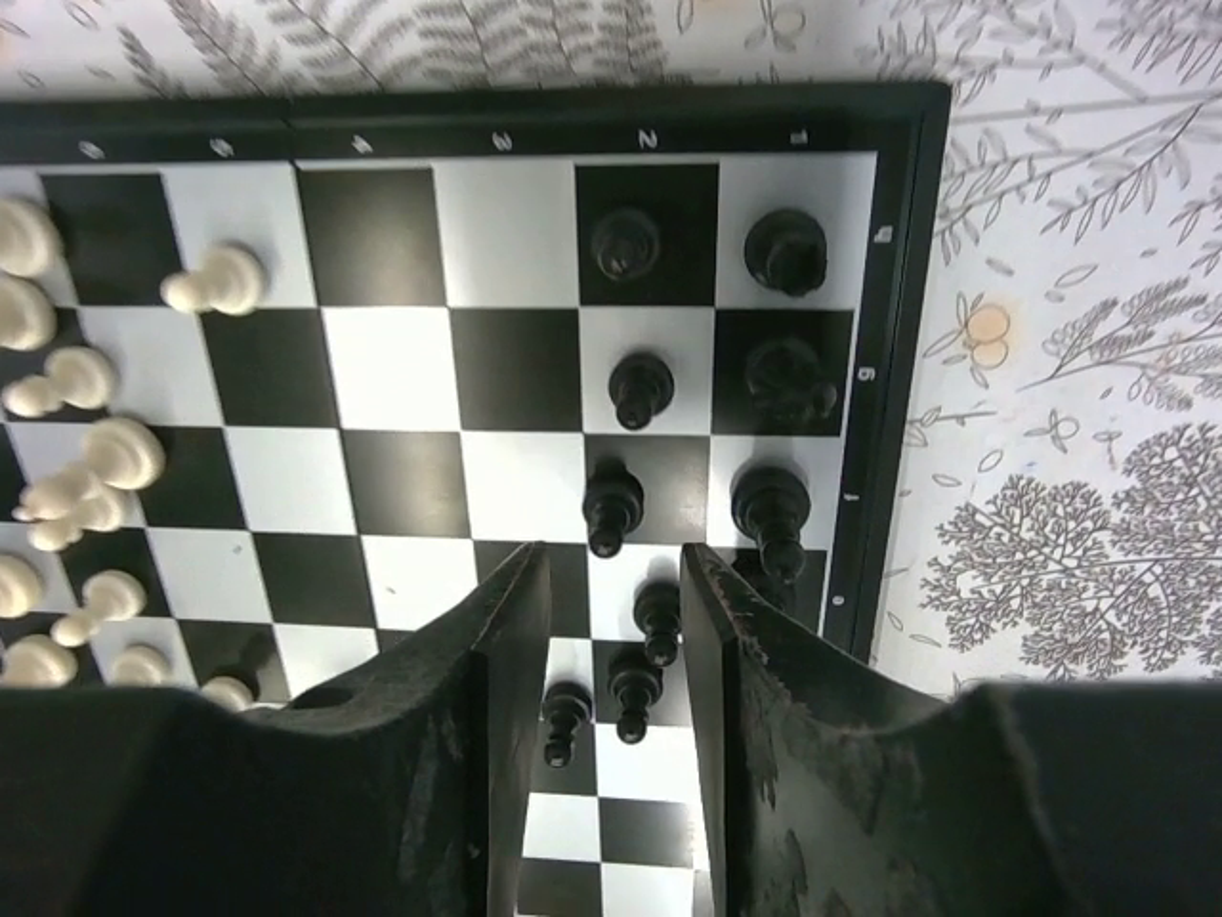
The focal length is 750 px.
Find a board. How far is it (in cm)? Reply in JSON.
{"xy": [405, 421], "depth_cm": 19.1}
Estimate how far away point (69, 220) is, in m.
0.18
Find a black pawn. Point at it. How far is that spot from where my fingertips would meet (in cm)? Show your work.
Where the fingertips would meet: at (609, 564), depth ≈ 14.9 cm
Black pawn: at (655, 610), depth ≈ 19.9 cm
Forward = object depth - fingertip depth = 19.9 - 14.9 = 5.0 cm
Right of the fingertips ≈ 1.2 cm
Down from the fingertips ≈ 1.9 cm
Distance = sqrt(forward^2 + right^2 + down^2) = sqrt(5.0^2 + 1.2^2 + 1.9^2) = 5.5 cm
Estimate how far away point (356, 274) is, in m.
0.18
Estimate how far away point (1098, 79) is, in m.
0.16
